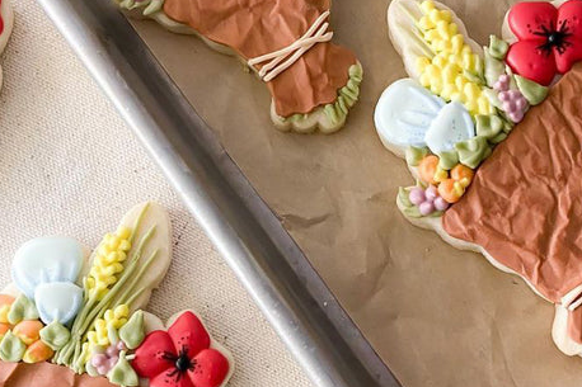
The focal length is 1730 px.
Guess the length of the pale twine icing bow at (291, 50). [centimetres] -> 2.3 cm
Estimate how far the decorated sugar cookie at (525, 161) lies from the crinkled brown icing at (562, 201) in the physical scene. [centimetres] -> 1.4 cm
